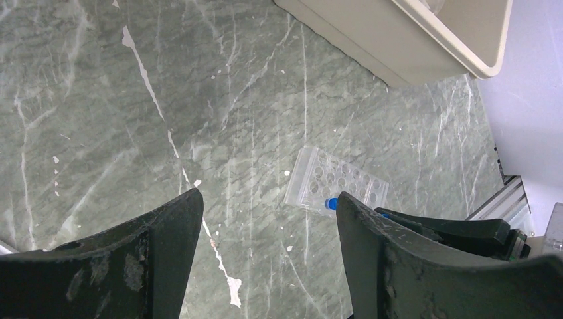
[INFO] forward reach from the gripper tips to the beige bin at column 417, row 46: 23.4 cm
[INFO] the beige bin lateral side vs the fingertips: right
